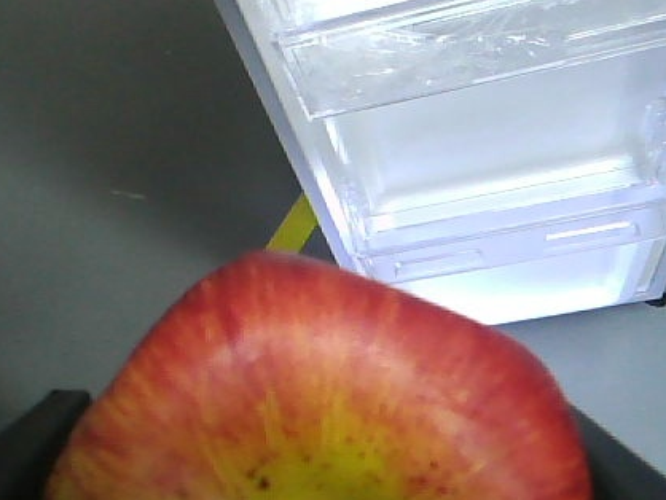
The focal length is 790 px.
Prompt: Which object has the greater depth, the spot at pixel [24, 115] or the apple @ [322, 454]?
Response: It would be the spot at pixel [24, 115].

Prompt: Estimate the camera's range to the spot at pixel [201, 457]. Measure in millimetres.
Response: Its depth is about 90 millimetres.

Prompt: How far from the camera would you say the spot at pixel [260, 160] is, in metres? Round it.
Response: That's 1.32 metres.

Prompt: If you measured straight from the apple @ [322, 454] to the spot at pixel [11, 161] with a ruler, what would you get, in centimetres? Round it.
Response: Estimated: 151 centimetres.

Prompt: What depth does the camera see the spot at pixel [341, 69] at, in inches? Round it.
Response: 18 inches from the camera.

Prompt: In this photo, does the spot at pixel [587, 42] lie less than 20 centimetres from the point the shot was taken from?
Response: No

